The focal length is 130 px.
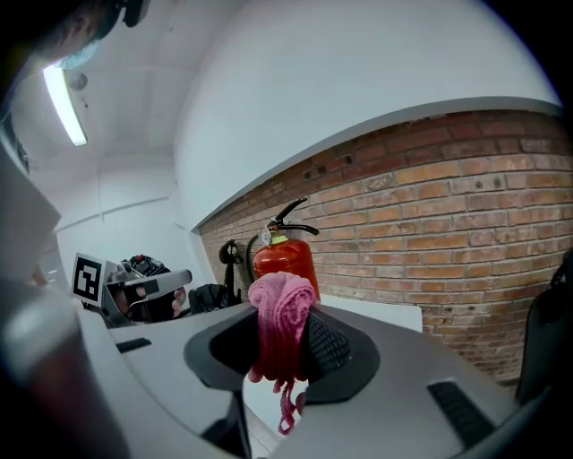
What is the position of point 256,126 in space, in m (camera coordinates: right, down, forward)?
(-0.117, -0.497, 0.506)

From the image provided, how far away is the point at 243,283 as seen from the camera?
4.678 ft

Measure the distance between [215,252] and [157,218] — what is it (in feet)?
4.440

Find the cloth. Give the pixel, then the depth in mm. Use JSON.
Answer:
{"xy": [279, 324], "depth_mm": 87}

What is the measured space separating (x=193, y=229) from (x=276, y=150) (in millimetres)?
2119

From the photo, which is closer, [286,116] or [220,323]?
[220,323]

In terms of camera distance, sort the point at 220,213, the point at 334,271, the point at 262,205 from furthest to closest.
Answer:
the point at 220,213 → the point at 262,205 → the point at 334,271

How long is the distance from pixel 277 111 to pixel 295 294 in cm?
62.0

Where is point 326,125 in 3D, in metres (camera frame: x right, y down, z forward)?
(0.136, -0.343, 0.339)

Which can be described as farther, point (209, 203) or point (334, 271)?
point (209, 203)

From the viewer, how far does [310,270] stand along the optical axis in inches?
10.34

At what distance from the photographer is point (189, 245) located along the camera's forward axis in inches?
86.76

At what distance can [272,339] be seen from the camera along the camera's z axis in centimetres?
8.6

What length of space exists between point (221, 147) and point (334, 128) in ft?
2.404

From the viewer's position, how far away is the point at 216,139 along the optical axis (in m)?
0.761

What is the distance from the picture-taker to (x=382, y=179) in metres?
0.396

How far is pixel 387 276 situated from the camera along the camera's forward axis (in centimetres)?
46.2

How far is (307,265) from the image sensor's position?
259 millimetres
